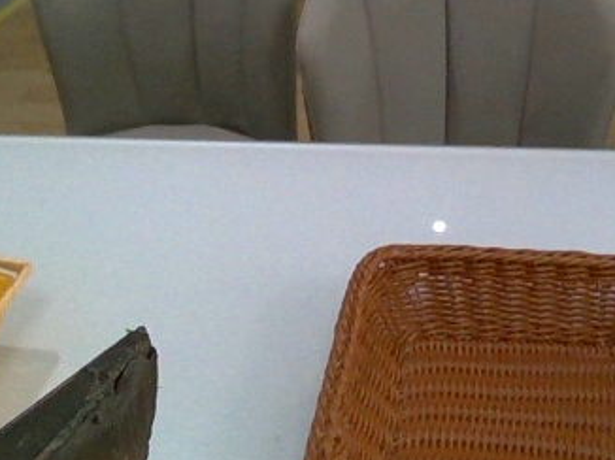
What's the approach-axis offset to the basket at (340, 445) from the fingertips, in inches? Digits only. 8.8
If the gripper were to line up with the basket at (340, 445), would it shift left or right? left
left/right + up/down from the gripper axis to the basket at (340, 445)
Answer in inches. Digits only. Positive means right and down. [-1.8, 10.8]
